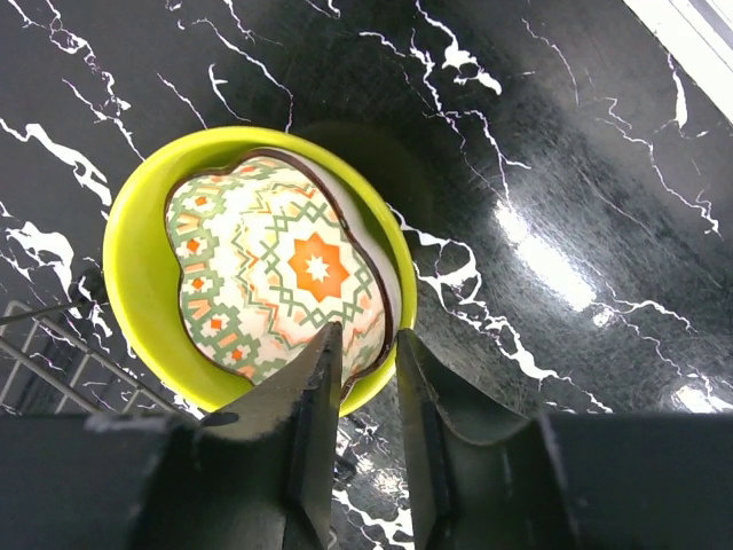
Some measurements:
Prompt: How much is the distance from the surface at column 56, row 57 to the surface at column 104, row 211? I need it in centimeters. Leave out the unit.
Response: 7.0

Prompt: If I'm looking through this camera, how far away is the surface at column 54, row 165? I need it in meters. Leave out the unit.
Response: 0.219

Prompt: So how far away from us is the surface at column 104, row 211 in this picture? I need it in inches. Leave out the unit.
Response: 8.8

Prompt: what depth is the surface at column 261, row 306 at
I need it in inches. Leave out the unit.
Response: 7.2

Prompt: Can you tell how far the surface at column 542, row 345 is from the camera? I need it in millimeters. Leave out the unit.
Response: 205

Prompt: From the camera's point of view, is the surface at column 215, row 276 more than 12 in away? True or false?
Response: false

